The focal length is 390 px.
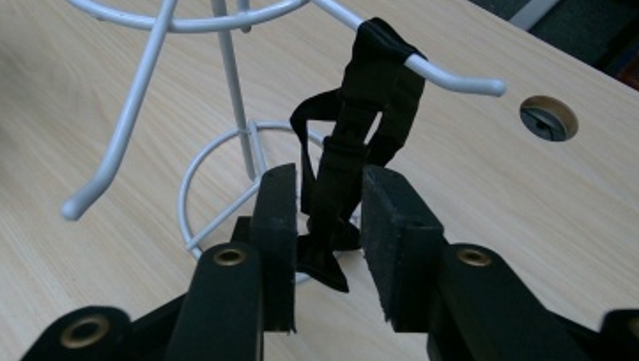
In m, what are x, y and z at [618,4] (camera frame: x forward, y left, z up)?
(1.379, -1.032, 0.610)

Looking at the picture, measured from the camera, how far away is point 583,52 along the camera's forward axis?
127.2cm

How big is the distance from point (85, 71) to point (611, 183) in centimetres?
46.8

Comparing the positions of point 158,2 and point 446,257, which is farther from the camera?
point 158,2

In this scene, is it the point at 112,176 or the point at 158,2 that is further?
the point at 158,2

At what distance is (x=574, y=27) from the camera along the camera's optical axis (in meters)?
1.320

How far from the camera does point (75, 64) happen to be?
0.350 metres

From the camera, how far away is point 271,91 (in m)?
0.349

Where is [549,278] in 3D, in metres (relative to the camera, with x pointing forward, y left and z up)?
(0.284, -0.164, -0.070)

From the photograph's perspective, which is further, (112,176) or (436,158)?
(436,158)

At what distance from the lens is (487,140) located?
33.6 cm

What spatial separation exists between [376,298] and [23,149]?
309 mm

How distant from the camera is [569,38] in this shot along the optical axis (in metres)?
1.300

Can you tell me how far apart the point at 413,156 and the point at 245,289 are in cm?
27.9

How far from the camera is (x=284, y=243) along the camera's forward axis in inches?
2.96

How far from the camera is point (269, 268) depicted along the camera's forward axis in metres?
0.076

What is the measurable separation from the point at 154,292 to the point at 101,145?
137mm
